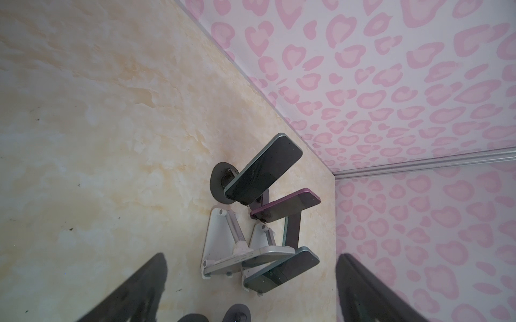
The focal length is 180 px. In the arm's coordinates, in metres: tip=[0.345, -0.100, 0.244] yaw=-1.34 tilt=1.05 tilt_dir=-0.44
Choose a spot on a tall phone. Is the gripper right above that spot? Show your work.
Tall phone: at (280, 153)
Going straight down, the gripper lands at: (121, 236)
Error right in the picture ≈ 0.165 m
Error up in the picture ≈ 0.116 m
Picture right, in the arm's axes = (cos(yaw), sin(yaw)) = (cos(-1.34), sin(-1.34)) = (0.229, -0.973)
Picture up, in the arm's axes = (-sin(yaw), cos(yaw)) = (0.973, 0.229)
Move = error right × picture right + error up × picture up = 0.165 × (0.229, -0.973) + 0.116 × (0.973, 0.229) = (0.151, -0.134) m
Target = tip + move = (0.345, -0.100) + (0.151, -0.134) = (0.496, -0.234) m
Distance to move = √(0.151² + (-0.134)²) = 0.202 m
Lined up (within 0.02 m)? 0.202 ≥ 0.02, so no
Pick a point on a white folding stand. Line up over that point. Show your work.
White folding stand: at (232, 258)
Going straight down, the gripper lands at: (121, 236)
Error right in the picture ≈ 0.123 m
Error up in the picture ≈ -0.033 m
Picture right, in the arm's axes = (cos(yaw), sin(yaw)) = (cos(-1.34), sin(-1.34)) = (0.229, -0.973)
Picture up, in the arm's axes = (-sin(yaw), cos(yaw)) = (0.973, 0.229)
Move = error right × picture right + error up × picture up = 0.123 × (0.229, -0.973) + (-0.033) × (0.973, 0.229) = (-0.004, -0.127) m
Target = tip + move = (0.345, -0.100) + (-0.004, -0.127) = (0.341, -0.227) m
Distance to move = √((-0.004)² + (-0.127)²) = 0.127 m
Lined up before moving (within 0.02 m)? 0.127 ≥ 0.02, so no
